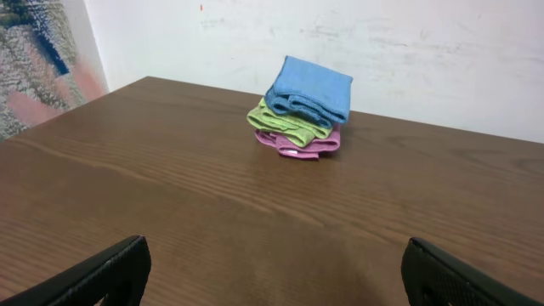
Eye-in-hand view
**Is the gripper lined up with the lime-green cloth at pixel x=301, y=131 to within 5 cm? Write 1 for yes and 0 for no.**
0

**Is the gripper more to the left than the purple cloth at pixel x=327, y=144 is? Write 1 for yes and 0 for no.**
1

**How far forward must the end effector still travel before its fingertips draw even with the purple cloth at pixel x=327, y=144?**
About 31.4 cm

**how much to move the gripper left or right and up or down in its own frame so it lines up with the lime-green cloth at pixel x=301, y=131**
Right 3.9 cm, then down 7.8 cm

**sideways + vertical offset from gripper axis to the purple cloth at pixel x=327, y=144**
Right 8.0 cm, then down 10.2 cm

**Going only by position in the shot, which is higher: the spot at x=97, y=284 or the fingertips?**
The fingertips

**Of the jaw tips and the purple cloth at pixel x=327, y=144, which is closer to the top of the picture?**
The purple cloth at pixel x=327, y=144

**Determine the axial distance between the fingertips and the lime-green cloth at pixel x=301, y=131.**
About 31.0 cm

